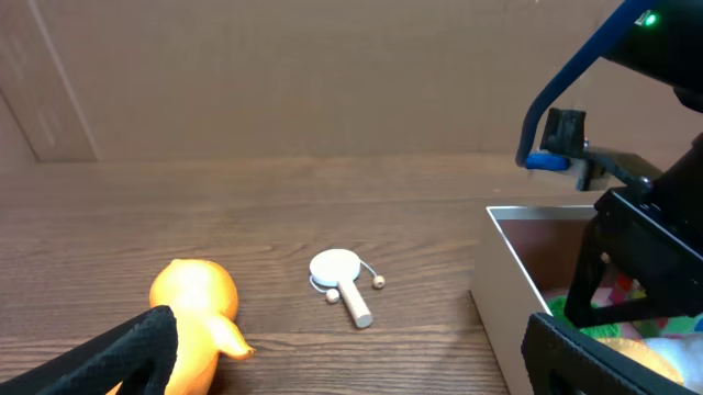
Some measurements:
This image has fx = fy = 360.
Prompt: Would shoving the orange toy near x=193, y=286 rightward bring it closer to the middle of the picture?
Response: yes

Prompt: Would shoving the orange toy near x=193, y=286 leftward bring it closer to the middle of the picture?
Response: no

